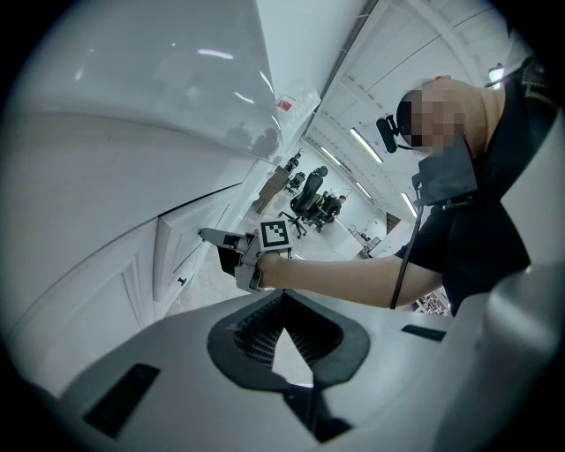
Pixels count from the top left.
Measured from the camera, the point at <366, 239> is 570cm away.
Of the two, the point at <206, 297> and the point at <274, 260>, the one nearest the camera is the point at <274, 260>.
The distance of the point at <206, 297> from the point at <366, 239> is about 670cm.
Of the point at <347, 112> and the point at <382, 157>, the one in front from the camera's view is the point at <347, 112>.
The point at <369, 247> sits 606cm from the camera.
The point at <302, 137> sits 545cm from the camera.
